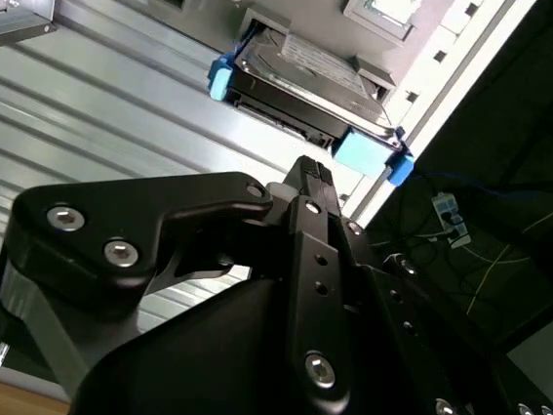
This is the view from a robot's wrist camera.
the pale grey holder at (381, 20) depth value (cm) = 29.7
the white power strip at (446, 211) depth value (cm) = 132.3
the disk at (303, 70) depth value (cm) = 22.5
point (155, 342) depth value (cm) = 6.4
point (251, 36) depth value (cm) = 26.2
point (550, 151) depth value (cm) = 116.7
